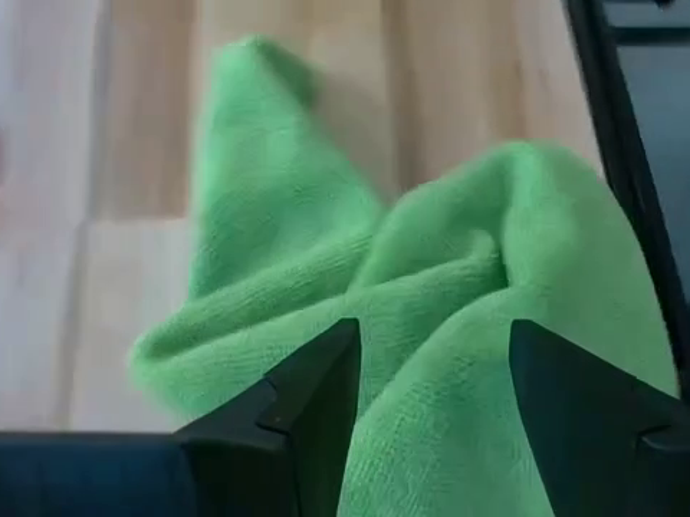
- fingertips → the green cloth near (502, 244) (centimeters): 5.6
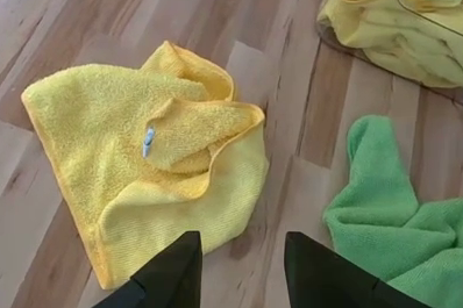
- fingertips → the yellow microfiber towel near (142, 199) (centimeters): 20.2
